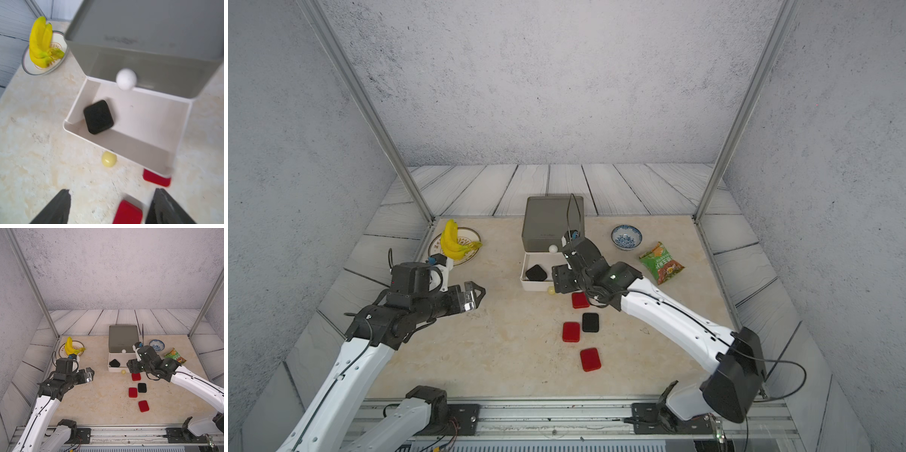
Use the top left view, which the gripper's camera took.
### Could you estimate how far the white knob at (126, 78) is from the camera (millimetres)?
The white knob at (126, 78) sits about 170 mm away.

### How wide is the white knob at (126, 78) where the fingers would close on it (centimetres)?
Approximately 2.9 cm.

